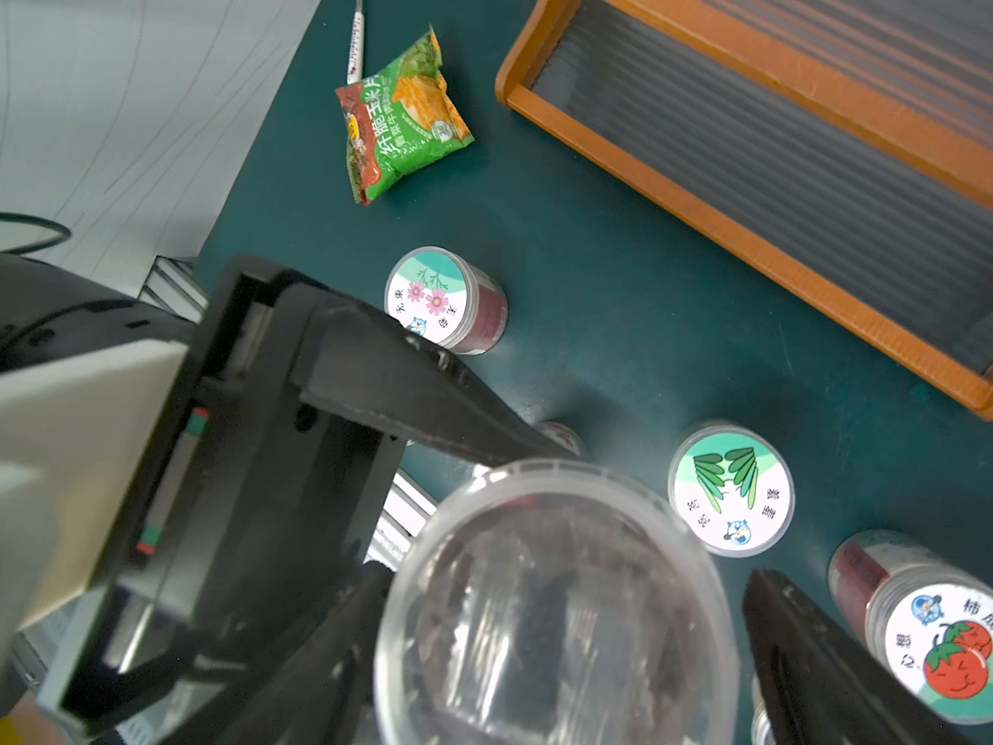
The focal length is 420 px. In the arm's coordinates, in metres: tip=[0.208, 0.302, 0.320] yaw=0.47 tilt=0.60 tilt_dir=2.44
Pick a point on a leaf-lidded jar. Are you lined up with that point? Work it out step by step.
Leaf-lidded jar: at (729, 491)
Going straight down, the gripper lands at: (643, 449)
Error right in the image ≈ 0.065 m
Error up in the image ≈ -0.016 m
Image right, in the arm's axes = (cos(yaw), sin(yaw)) = (cos(0.47), sin(0.47)) = (0.892, 0.453)
Image up, in the arm's axes = (-sin(yaw), cos(yaw)) = (-0.453, 0.892)
Move = error right · image right + error up · image up = 0.065 · (0.892, 0.453) + (-0.016) · (-0.453, 0.892) = (0.065, 0.015) m
Goal = tip + move = (0.208, 0.302) + (0.065, 0.015) = (0.273, 0.317) m
Length of the move = √(0.065² + 0.015²) = 0.067 m
Lined up (within 0.02 m)? 0.067 ≥ 0.02, so no
